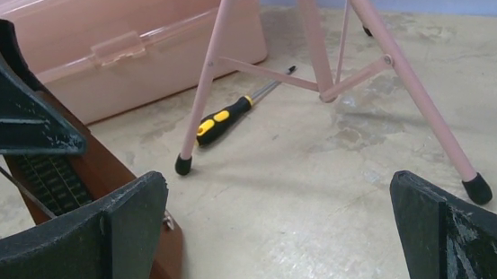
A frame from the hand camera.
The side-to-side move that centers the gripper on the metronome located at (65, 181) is 6.3 in to the left.
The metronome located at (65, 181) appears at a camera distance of 11.3 in.
